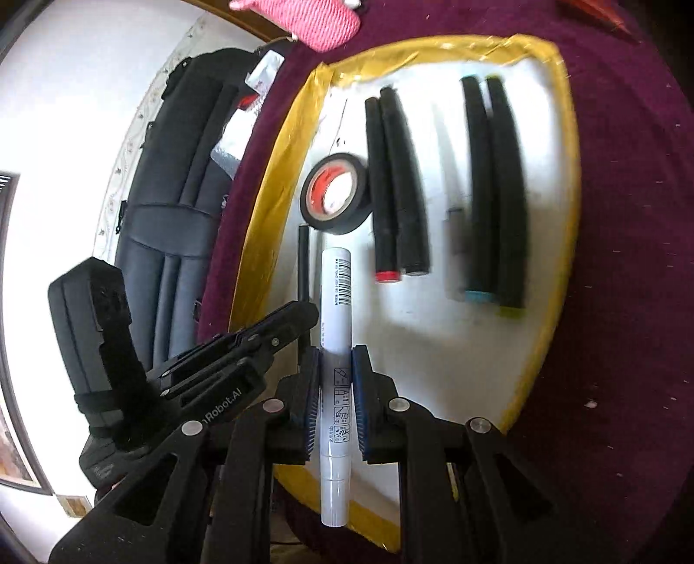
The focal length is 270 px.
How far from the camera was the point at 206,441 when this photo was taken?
0.061m

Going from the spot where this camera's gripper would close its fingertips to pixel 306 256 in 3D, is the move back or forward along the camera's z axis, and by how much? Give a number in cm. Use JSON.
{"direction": "forward", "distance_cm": 5.9}

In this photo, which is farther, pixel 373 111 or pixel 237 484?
pixel 373 111

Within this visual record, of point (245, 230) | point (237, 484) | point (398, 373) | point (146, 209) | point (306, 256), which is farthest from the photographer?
point (146, 209)

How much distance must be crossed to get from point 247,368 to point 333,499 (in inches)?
3.14

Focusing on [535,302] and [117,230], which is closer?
[535,302]

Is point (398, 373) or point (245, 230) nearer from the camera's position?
point (398, 373)

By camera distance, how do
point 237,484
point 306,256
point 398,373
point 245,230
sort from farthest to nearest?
point 245,230, point 306,256, point 398,373, point 237,484

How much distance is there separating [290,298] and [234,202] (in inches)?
7.01

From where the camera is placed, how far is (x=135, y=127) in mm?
859

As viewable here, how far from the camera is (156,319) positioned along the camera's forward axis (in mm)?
918

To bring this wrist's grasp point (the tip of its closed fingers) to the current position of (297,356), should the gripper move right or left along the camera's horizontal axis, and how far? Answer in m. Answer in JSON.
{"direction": "left", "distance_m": 0.027}

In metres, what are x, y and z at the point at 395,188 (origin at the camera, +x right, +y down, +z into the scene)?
(0.036, -0.055, 0.145)

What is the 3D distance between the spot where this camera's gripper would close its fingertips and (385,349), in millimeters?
33

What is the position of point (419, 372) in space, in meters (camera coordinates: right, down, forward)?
(0.045, 0.046, 0.131)

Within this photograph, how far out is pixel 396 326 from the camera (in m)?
0.144

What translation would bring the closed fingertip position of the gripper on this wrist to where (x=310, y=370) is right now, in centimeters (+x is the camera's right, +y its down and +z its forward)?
(-1.0, -0.3, -3.0)

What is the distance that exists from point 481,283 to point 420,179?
7.2 centimetres

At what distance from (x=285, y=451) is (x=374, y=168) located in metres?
0.153

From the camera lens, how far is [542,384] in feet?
0.297

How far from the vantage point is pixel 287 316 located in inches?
6.19

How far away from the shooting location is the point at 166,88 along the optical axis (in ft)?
2.736

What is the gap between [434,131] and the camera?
0.444 ft

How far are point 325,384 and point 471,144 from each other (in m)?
0.140

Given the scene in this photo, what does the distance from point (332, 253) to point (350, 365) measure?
0.180ft

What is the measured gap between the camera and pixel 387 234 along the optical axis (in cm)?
14.1

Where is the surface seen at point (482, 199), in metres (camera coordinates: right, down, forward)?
(0.069, -0.039, 0.106)
